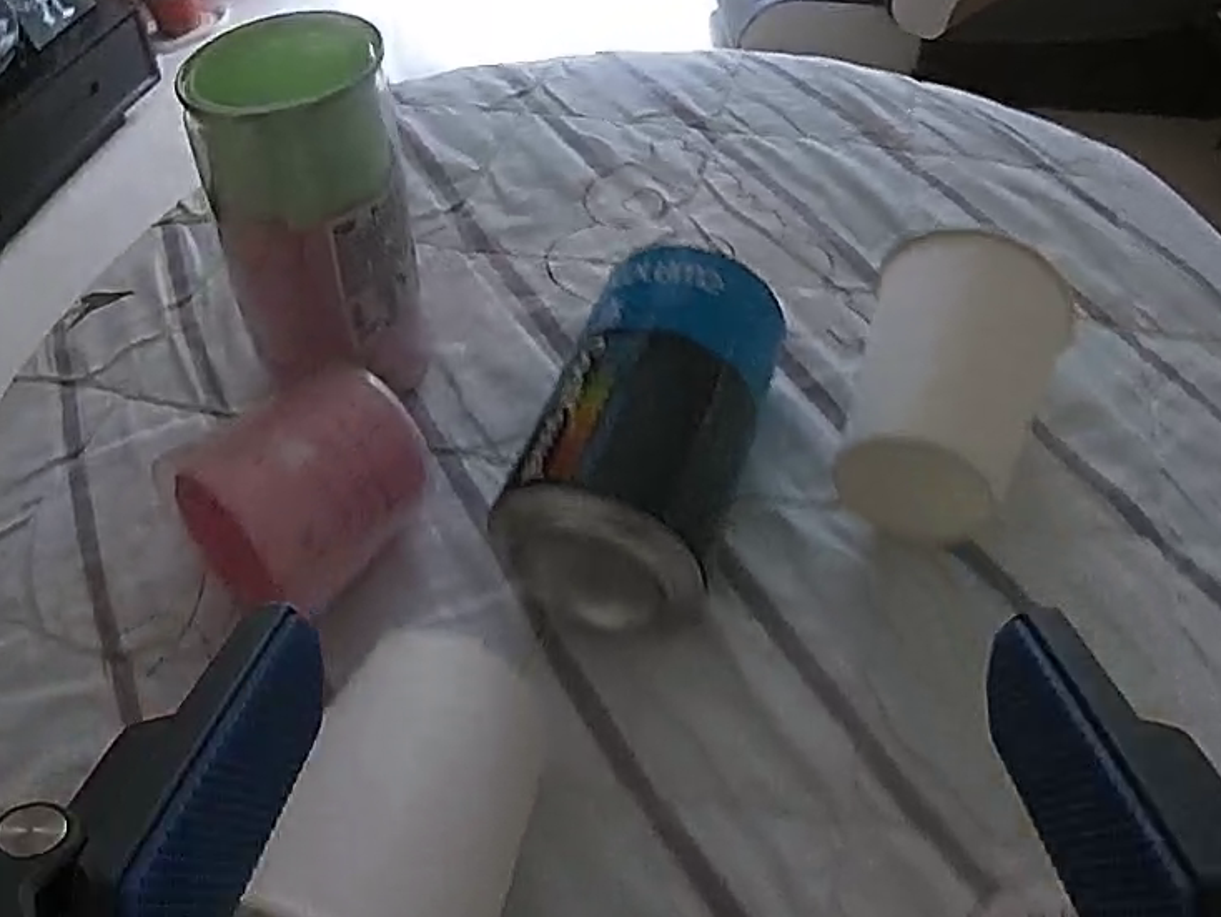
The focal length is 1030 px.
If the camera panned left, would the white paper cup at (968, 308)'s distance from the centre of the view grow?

yes

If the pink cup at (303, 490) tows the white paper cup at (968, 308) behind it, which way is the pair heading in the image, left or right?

left

